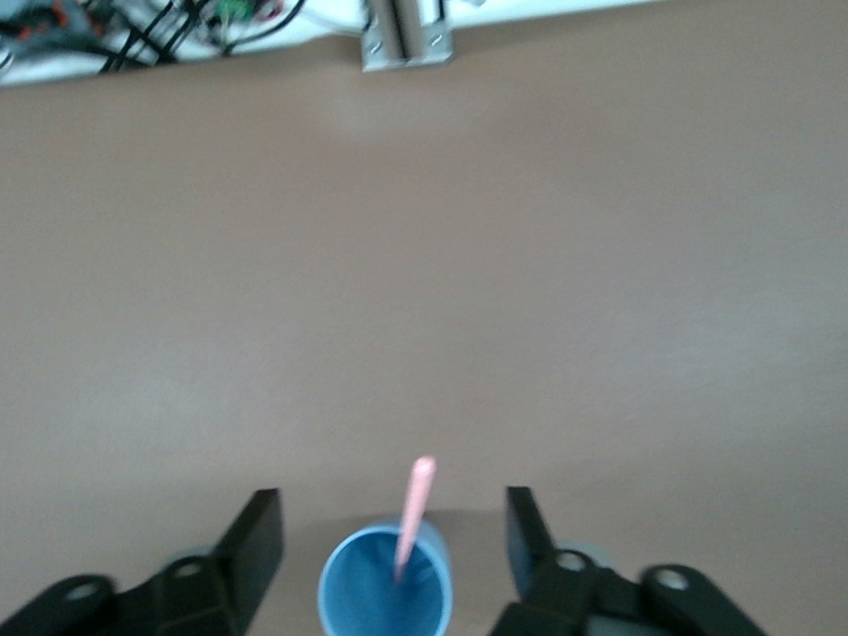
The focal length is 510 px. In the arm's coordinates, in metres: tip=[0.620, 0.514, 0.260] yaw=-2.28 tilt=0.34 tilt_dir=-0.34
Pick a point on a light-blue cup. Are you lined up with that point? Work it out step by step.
Light-blue cup: at (361, 599)
Going straight down, the gripper lands at: (453, 457)
Gap right in the picture ~ -0.059 m
Gap up in the picture ~ -0.088 m
Picture right, in the arm's axes = (cos(yaw), sin(yaw)) = (cos(-2.28), sin(-2.28)) = (-0.651, -0.759)
Picture up, in the arm's axes = (-sin(yaw), cos(yaw)) = (0.759, -0.651)
Move = gap right * picture right + gap up * picture up = -0.059 * (-0.651, -0.759) + (-0.088) * (0.759, -0.651) = (-0.028, 0.102) m
Target = tip + move = (0.620, 0.514) + (-0.028, 0.102) = (0.592, 0.616) m
Distance to move = sqrt((-0.028)**2 + 0.102**2) = 0.106 m
Lined up (within 0.02 m)? 0.106 >= 0.02, so no
